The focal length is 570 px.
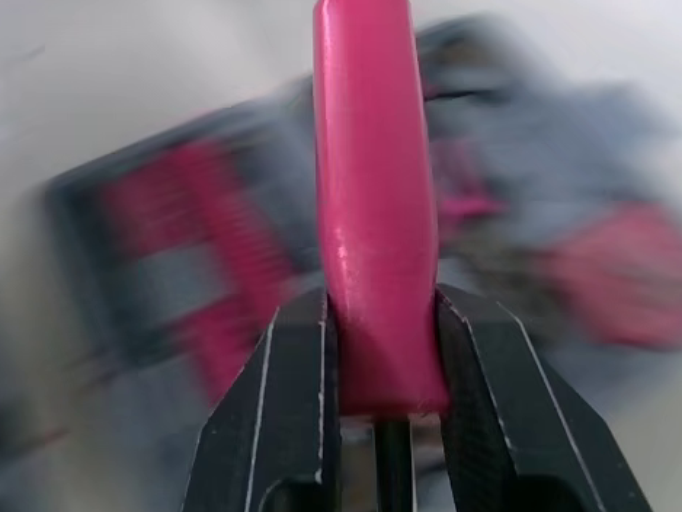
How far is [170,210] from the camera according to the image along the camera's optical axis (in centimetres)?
23.6

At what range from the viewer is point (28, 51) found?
302 millimetres

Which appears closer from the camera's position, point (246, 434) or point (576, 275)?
point (246, 434)

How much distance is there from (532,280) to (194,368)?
132 mm

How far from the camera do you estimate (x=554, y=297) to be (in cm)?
22.0

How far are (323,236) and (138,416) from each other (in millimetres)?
133

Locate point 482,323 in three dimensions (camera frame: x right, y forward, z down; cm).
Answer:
(1.8, 7.4, 0.9)

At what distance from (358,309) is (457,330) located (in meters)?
0.017

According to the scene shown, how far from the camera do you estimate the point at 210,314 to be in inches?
8.41

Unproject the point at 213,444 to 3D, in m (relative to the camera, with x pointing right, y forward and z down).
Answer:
(-0.014, 0.060, 0.020)

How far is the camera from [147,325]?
0.215 metres

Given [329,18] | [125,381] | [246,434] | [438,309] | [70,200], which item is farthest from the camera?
[70,200]

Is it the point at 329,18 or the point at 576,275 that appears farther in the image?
the point at 576,275

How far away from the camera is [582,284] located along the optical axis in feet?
0.731

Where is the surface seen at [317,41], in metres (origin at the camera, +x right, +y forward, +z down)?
(-0.005, 0.119, -0.044)

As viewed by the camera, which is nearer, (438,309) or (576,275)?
(438,309)

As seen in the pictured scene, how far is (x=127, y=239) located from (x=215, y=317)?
0.176 ft

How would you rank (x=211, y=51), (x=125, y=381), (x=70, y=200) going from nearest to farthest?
(x=125, y=381) → (x=70, y=200) → (x=211, y=51)

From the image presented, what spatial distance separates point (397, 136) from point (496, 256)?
0.132 meters

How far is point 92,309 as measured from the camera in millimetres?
216

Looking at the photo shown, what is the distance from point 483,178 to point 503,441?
19.7 centimetres

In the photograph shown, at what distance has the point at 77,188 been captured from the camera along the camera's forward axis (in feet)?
0.793

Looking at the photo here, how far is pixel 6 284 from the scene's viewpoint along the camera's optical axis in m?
0.238
